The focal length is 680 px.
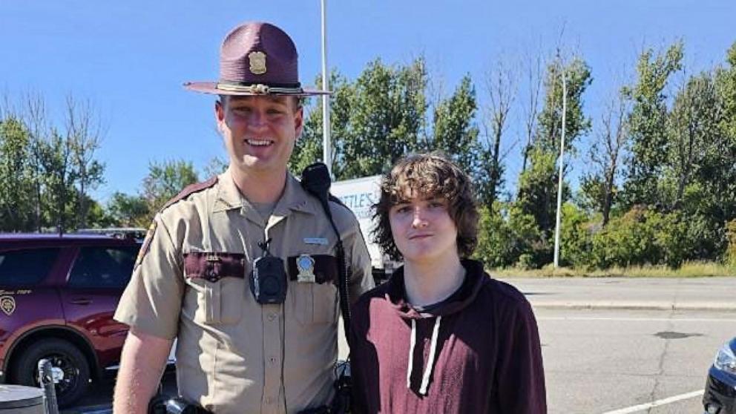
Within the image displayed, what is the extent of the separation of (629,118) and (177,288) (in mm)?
35652

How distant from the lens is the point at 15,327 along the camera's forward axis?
612 cm

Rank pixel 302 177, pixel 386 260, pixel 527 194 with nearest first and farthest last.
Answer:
pixel 302 177 → pixel 386 260 → pixel 527 194

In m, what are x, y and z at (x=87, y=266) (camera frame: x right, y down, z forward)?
(-2.75, 0.59, 6.69)

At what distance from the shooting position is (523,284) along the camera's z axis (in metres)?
21.2

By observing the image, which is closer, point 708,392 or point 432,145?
point 708,392

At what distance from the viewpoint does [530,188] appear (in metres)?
34.3

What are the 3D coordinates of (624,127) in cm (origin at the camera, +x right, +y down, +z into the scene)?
(1304, -406, 3472)

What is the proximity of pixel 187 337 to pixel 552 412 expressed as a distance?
4.58m

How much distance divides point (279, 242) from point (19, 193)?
39407 mm

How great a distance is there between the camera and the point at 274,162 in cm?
211

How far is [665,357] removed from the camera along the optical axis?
813 cm

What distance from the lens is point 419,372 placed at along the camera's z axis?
1958 millimetres

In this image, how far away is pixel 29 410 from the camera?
3143 mm

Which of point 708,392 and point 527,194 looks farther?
point 527,194

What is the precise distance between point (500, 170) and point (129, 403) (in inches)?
1415

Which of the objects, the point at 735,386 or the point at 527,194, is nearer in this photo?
the point at 735,386

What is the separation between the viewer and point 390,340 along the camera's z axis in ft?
6.58

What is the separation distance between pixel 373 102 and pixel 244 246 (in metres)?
35.0

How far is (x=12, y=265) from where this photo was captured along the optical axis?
6.38 metres

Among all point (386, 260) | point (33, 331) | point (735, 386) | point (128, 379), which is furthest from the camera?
point (33, 331)

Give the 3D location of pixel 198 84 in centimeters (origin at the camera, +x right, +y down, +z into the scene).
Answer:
(-55, -40, 223)

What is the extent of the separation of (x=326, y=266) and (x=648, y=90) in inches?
1403
